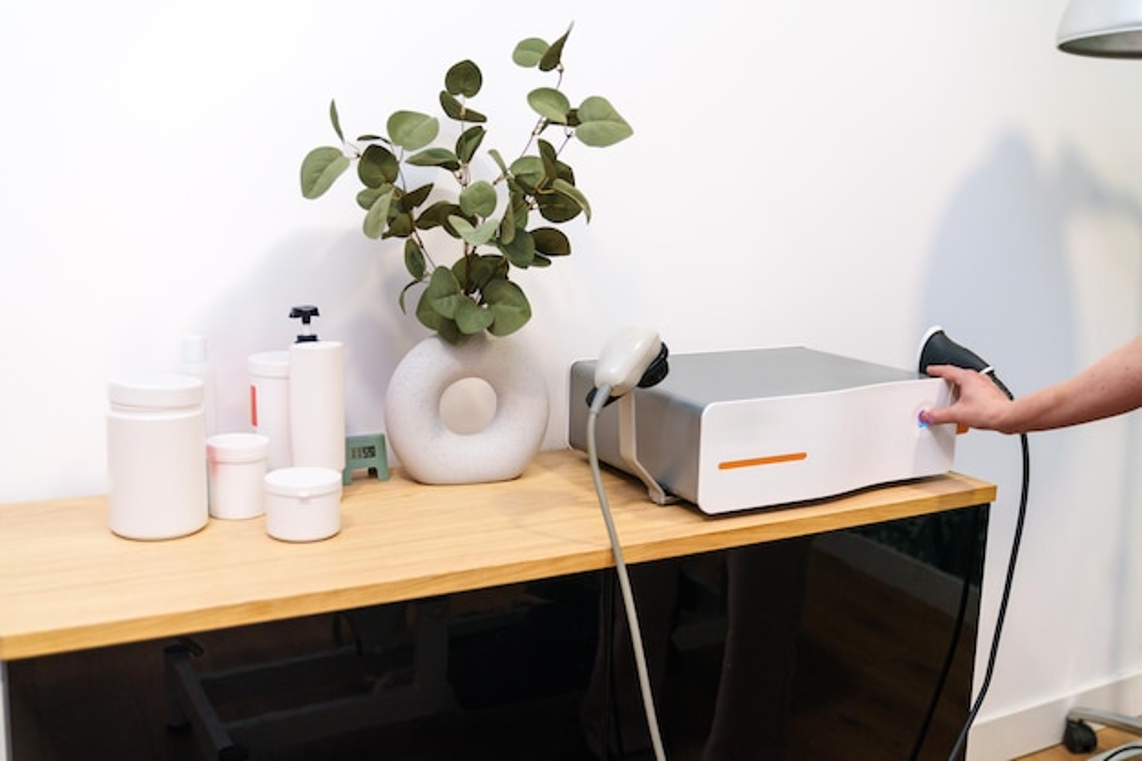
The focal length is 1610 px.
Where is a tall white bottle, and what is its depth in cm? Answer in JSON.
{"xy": [316, 396], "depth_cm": 184.4}
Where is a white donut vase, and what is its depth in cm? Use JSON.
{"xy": [466, 448], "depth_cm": 194.4}
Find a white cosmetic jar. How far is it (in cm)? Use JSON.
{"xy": [238, 475], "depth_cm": 178.3}
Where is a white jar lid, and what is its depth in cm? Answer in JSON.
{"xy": [157, 391], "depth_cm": 167.5}
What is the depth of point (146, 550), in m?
1.690
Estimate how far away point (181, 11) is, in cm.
185.5
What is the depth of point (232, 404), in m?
1.963
